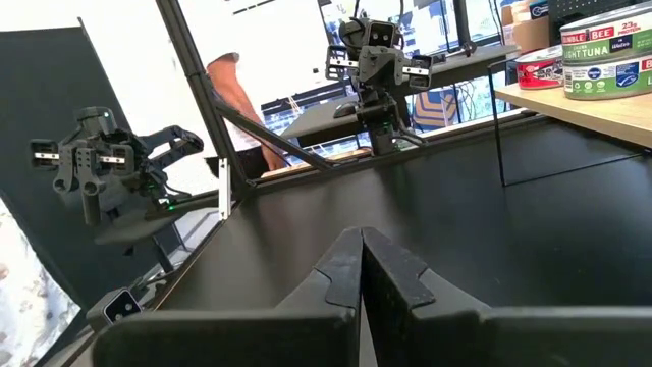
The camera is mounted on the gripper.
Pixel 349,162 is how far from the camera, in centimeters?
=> The camera is 76.4 centimeters from pixel 349,162.
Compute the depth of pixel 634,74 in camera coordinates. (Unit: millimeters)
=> Around 279 millimeters.
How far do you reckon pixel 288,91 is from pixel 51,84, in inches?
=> That's roughly 56.9 inches.
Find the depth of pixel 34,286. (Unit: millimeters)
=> I'd estimate 1848 millimeters.
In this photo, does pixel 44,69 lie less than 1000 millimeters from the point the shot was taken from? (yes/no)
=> no
